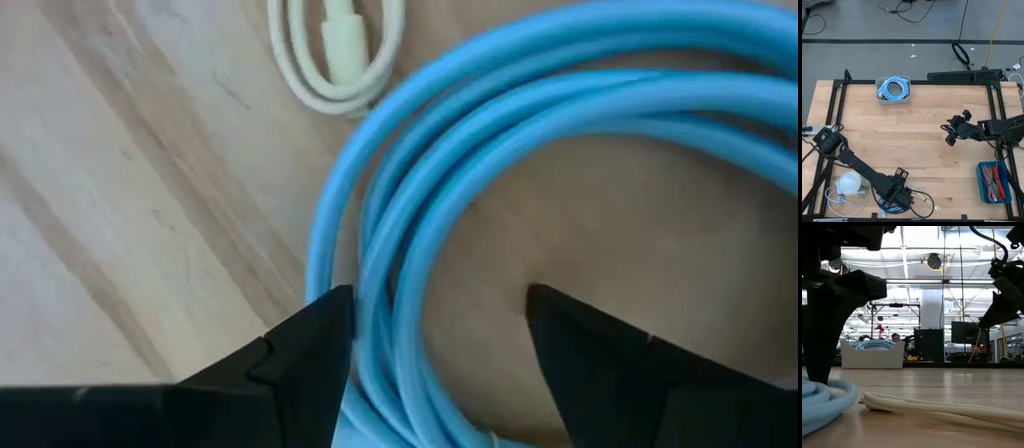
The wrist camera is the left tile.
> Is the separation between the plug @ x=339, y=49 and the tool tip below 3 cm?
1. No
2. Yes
1.
